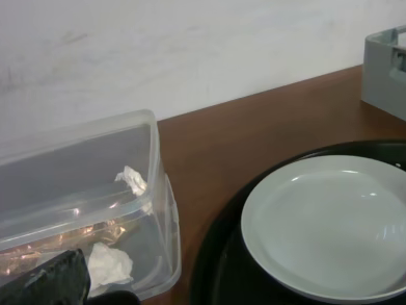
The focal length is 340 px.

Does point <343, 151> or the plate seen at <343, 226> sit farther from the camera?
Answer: point <343, 151>
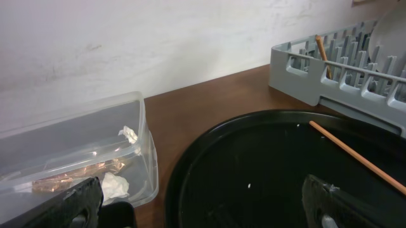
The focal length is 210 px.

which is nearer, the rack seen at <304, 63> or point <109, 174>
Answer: point <109, 174>
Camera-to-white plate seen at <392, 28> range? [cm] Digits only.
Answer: 46.7
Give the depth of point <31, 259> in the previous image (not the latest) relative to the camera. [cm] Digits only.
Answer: 35.4
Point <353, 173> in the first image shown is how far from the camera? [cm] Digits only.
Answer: 36.4
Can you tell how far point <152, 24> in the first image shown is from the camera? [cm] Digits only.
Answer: 56.3
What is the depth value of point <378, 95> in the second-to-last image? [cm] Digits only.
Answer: 49.2
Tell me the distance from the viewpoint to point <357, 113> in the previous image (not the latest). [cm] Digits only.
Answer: 50.7
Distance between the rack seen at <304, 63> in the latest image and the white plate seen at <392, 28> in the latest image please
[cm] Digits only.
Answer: 22.4
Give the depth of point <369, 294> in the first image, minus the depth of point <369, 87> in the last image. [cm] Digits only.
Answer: -11.0
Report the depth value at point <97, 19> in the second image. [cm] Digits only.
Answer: 49.4
